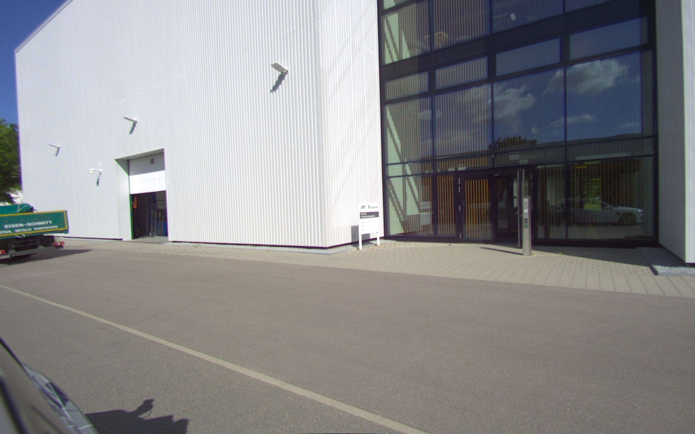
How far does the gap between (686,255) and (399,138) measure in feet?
35.2

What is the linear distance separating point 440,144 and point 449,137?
0.42 meters

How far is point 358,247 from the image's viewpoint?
1222 cm

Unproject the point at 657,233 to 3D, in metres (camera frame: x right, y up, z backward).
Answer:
(9.21, -0.49, -10.54)

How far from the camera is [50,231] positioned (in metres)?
13.3

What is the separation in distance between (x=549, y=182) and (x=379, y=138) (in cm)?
625

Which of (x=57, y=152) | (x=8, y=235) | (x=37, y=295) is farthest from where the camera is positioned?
(x=57, y=152)

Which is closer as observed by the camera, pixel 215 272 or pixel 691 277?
pixel 691 277

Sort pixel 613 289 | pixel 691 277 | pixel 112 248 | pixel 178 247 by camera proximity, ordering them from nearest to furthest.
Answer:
pixel 613 289
pixel 691 277
pixel 178 247
pixel 112 248

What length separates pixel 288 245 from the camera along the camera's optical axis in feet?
40.8

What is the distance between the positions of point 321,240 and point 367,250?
59.2 inches

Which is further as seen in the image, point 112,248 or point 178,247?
point 112,248

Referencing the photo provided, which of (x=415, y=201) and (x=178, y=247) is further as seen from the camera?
(x=415, y=201)

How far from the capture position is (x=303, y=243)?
474 inches

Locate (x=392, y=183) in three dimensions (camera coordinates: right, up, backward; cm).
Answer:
(212, 132, -1525)

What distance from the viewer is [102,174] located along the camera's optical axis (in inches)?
810

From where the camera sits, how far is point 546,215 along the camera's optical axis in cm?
1136

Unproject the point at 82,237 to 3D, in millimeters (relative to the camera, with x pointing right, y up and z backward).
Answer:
(-16188, -1332, -22521)

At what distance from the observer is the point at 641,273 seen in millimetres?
6655

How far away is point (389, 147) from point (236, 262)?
7.86 metres

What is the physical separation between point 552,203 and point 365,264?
652 cm

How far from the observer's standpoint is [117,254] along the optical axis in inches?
552

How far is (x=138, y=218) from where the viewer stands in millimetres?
24297
